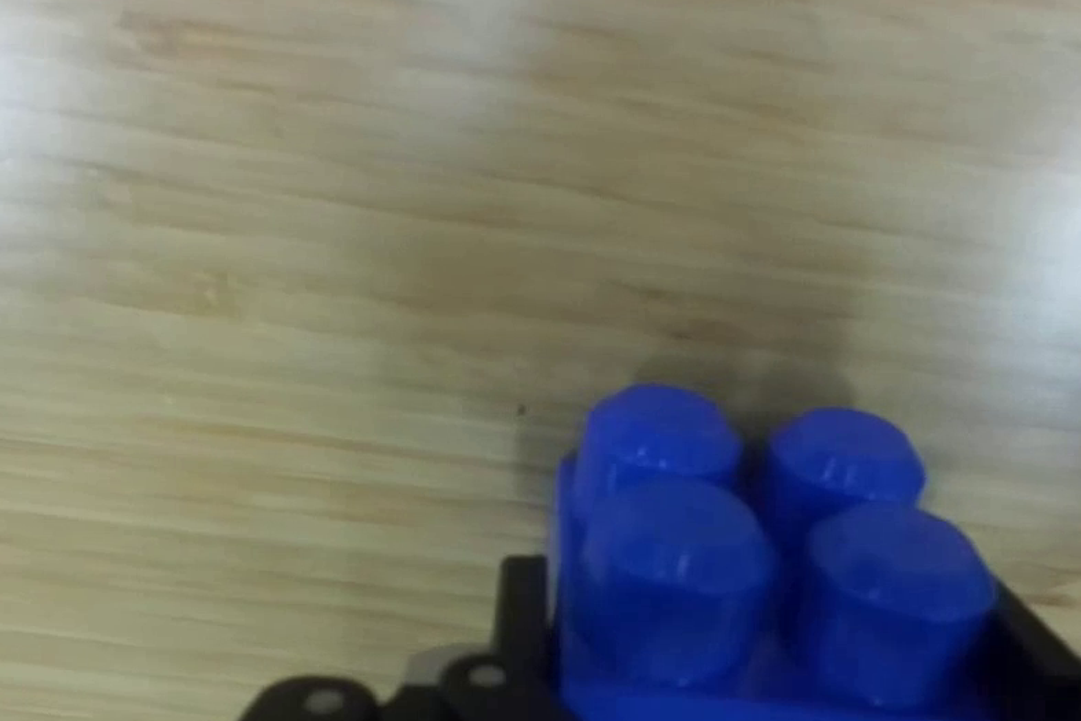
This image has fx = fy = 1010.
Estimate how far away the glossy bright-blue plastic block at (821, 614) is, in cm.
13.7
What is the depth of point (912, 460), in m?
0.16
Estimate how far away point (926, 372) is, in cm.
18.3
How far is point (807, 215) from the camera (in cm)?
16.8
